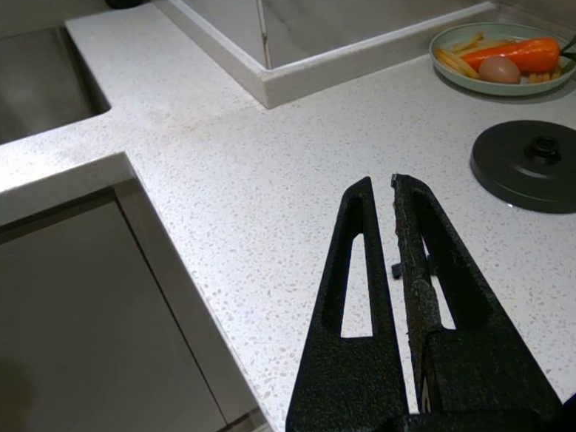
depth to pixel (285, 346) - 351 mm.
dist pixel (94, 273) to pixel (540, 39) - 644 mm.
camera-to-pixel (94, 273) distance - 659 mm.
